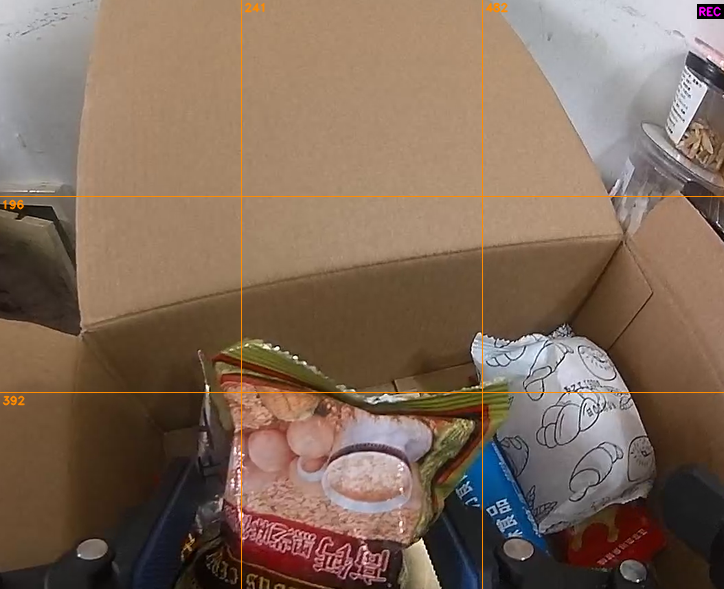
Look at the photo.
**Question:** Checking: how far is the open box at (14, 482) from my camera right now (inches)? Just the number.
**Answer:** 2.8

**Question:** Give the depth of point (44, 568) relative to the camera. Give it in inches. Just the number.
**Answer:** 2.0

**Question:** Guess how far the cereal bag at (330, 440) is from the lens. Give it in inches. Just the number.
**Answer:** 3.2

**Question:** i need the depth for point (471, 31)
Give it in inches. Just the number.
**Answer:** 7.5

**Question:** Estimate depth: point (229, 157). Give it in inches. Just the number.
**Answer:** 5.7

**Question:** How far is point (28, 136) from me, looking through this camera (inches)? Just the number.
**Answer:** 17.3

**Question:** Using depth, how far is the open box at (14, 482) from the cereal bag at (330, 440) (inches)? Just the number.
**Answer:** 3.2

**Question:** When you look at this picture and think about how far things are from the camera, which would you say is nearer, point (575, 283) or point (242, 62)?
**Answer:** point (242, 62)

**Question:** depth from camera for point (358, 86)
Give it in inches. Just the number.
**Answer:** 6.4

